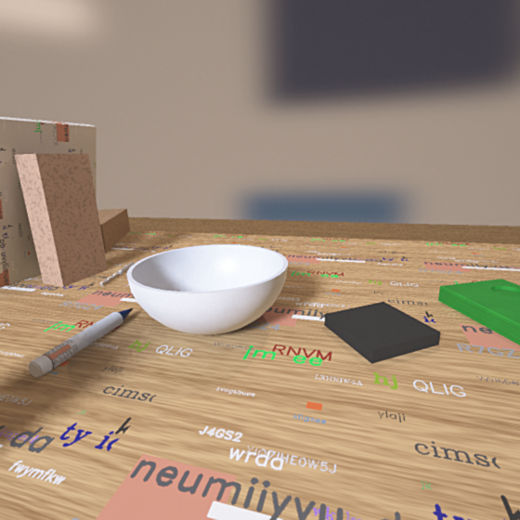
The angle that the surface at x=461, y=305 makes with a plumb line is 0°.
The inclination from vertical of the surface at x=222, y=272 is 32°.
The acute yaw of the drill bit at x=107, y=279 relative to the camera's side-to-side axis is 84°.
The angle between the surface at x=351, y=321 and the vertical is 90°.
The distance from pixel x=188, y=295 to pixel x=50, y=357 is 9.1 centimetres.
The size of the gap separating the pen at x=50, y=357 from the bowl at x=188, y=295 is 2.1 centimetres.
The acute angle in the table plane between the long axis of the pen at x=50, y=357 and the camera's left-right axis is 71°.
